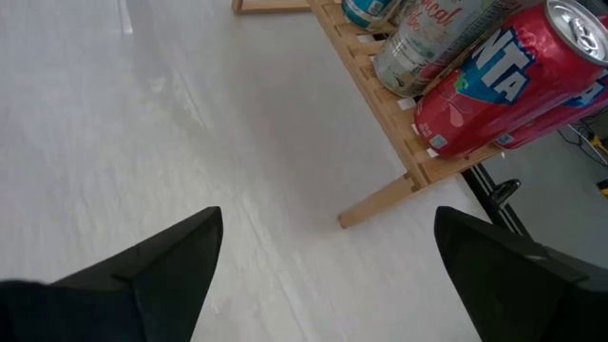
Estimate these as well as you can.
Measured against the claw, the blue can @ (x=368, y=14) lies right.
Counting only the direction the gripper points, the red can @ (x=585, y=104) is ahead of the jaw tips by 5.6 inches.
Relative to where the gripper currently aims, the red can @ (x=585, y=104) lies 8.1 inches right and 0.8 inches up.
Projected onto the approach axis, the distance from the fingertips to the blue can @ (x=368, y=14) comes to 9.2 inches.
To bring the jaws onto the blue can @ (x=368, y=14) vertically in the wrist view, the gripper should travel 3.6 inches up.
